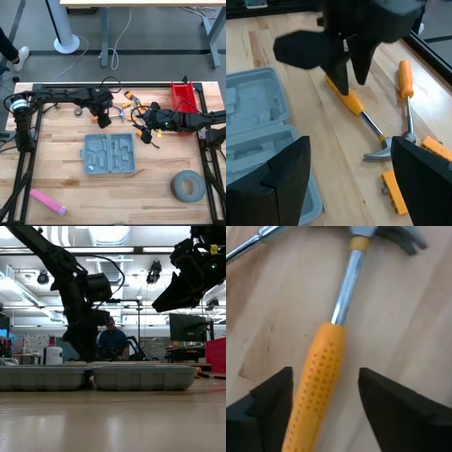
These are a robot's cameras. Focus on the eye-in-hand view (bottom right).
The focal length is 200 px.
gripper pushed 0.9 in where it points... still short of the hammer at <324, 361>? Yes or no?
no
